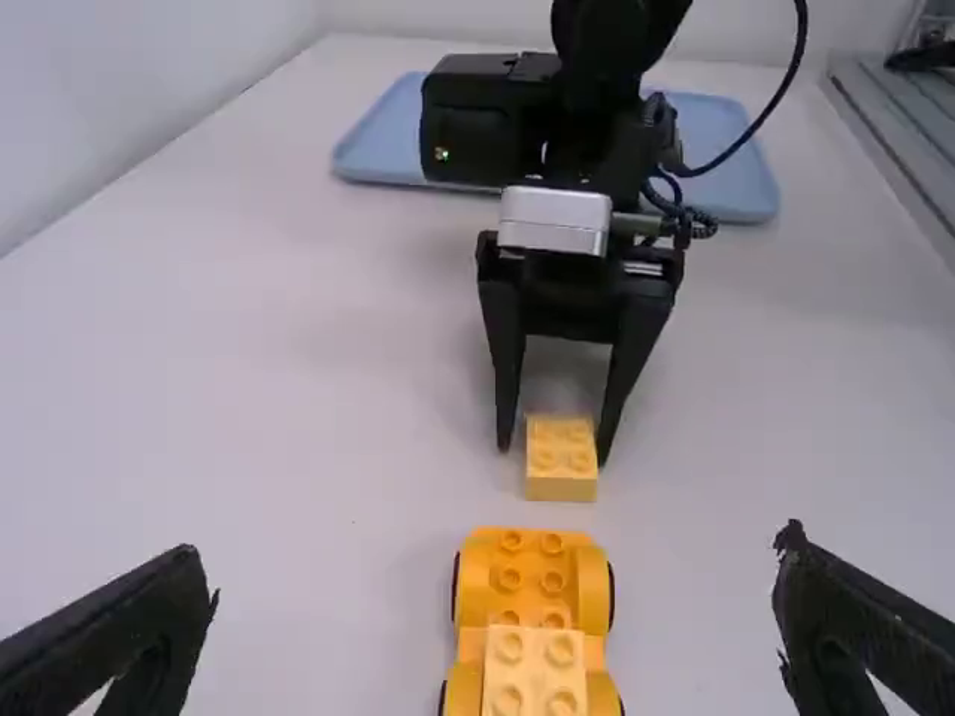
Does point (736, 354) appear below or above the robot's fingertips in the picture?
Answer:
above
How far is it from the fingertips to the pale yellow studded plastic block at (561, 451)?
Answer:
184 mm
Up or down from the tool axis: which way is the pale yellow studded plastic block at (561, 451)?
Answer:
down
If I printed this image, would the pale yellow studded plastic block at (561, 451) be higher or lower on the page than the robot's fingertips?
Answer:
higher
